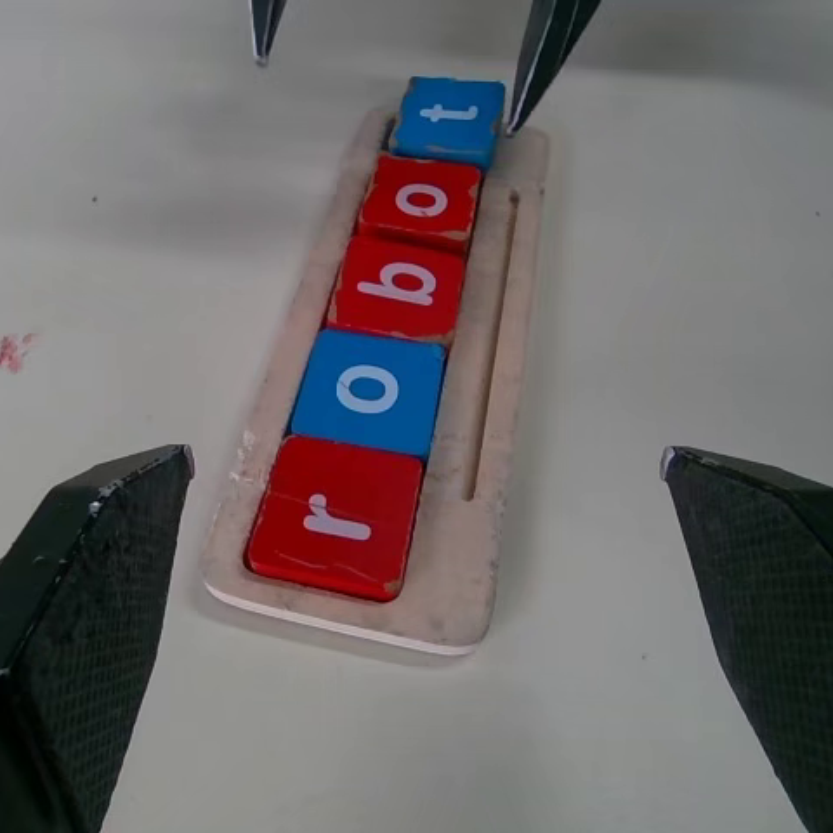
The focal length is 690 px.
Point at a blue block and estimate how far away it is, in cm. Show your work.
Location: (370, 391)
Endpoints: (305, 377), (436, 402)
Size in pixels = sqrt((436 - 305)**2 + (402 - 377)**2) = 133 px
True size ~ 3.1 cm
Distance = focal length * true size / size in pixels = 690 * 3.1 / 133 = 16.1 cm
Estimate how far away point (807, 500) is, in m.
0.07
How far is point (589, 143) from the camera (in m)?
0.22
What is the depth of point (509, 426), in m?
0.16
